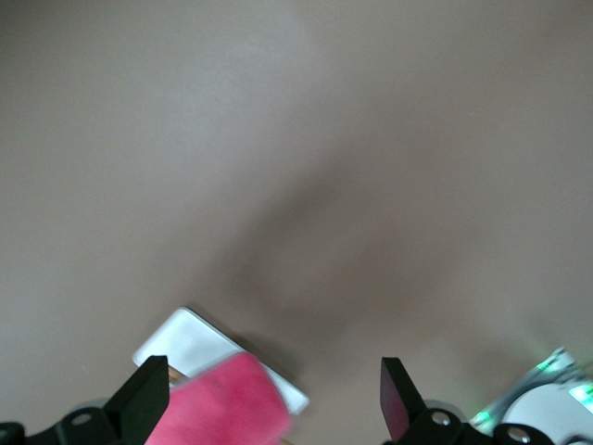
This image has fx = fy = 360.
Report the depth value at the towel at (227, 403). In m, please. about 0.403 metres
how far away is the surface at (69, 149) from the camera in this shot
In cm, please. about 40.9 centimetres
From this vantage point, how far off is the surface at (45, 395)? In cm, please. about 47.9 centimetres
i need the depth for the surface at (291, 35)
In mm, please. about 414 millimetres
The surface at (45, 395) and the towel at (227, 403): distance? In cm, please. about 27.3 centimetres
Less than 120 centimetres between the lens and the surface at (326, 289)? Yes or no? yes
